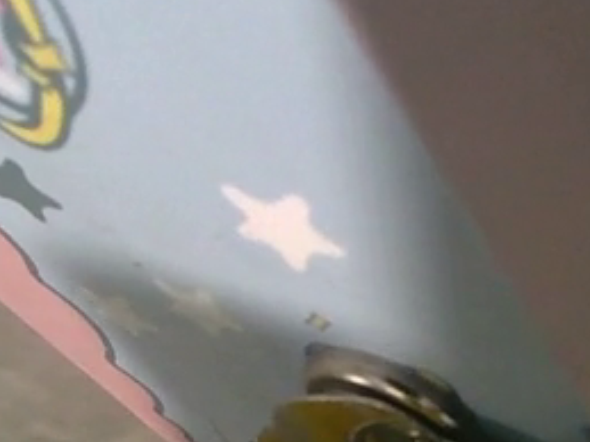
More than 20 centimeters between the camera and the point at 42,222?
no

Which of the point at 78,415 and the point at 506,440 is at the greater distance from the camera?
the point at 78,415

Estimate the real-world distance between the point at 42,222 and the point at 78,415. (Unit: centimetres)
2.9 centimeters

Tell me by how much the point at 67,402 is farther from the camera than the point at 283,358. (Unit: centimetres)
2.0 centimeters

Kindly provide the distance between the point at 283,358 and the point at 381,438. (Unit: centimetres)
1.1 centimeters

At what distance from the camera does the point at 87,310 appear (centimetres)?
7.9 centimeters

